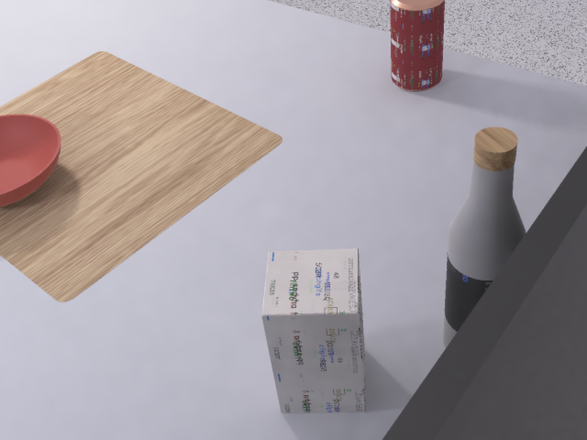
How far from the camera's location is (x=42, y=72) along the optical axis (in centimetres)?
113.1

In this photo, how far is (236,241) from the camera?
2.745 ft

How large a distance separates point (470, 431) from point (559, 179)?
507mm

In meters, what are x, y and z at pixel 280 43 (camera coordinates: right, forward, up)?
(-0.019, 1.124, 0.254)

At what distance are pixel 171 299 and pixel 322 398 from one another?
0.683 ft

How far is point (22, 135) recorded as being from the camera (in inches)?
38.59

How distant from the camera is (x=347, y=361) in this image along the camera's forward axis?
2.032 ft

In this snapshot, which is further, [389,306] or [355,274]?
[389,306]

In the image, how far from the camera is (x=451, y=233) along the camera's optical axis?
2.015ft

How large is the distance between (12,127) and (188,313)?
0.386 meters

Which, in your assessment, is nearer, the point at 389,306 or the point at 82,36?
the point at 389,306

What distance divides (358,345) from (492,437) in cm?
15.2

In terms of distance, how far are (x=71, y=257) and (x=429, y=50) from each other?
49.2 cm

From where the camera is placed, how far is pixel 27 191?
2.910ft

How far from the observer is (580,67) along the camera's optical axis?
8.498 feet

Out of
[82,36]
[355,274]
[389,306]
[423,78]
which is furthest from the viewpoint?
[82,36]

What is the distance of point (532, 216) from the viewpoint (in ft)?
2.686

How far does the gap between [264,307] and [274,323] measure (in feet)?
0.046

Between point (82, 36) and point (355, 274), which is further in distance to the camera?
point (82, 36)

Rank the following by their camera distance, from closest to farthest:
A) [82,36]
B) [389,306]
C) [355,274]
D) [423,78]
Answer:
[355,274]
[389,306]
[423,78]
[82,36]

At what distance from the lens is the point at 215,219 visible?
0.865 meters

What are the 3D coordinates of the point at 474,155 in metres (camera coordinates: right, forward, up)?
(0.130, 0.560, 0.047)

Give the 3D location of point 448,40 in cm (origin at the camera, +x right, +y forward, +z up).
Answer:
(55.3, 279.1, 64.2)
